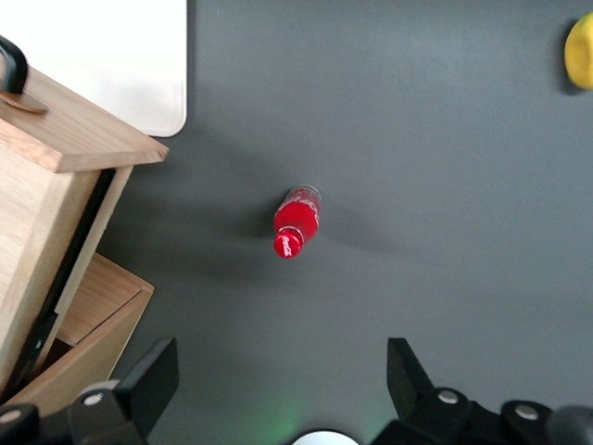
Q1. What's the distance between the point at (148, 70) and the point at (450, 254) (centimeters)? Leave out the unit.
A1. 51.2

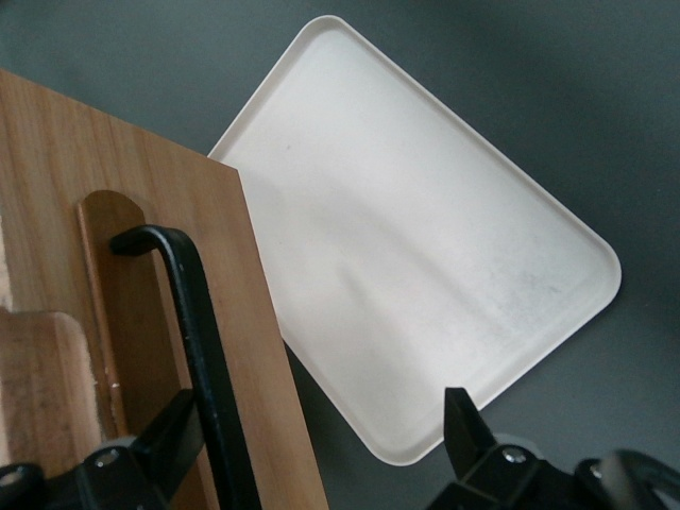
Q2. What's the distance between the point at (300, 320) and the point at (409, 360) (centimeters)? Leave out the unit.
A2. 12.0

